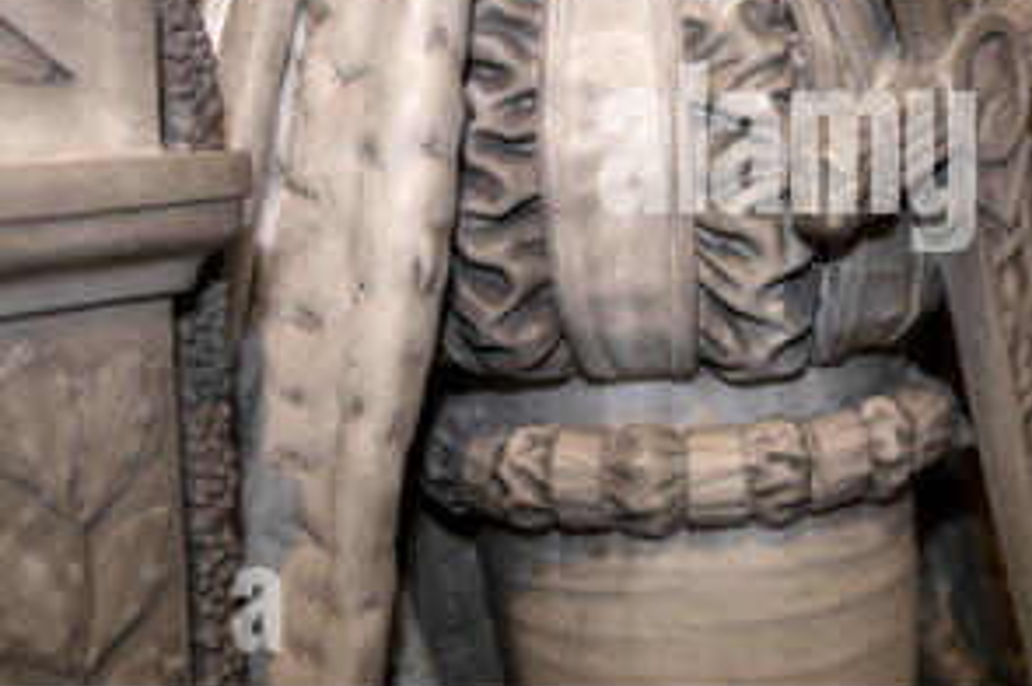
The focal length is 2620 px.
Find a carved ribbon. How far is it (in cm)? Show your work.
Location: (690, 467)
Edges: (432, 488), (949, 446)
Size in the image = sqrt((949 - 432)^2 + (488 - 446)^2) = 519 px
Physical size ≈ 24.3 cm
Depth = focal length * physical size / size in the image = 2620 * 24.3 / 519 = 122.7 cm
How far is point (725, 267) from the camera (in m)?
1.213
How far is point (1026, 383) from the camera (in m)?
1.304
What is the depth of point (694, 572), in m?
1.246
